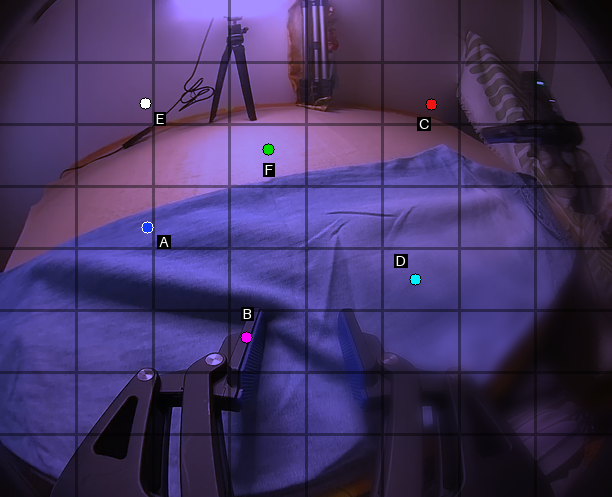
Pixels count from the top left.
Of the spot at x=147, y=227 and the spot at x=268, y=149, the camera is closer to the spot at x=147, y=227.
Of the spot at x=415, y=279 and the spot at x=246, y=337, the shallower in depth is the spot at x=246, y=337.
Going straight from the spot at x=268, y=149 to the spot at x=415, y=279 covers 0.244 meters.
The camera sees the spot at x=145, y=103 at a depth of 0.370 meters.
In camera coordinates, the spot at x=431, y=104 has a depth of 0.581 meters.
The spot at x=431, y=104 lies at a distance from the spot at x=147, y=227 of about 0.844 meters.
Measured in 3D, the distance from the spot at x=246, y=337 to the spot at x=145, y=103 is 0.582 meters.
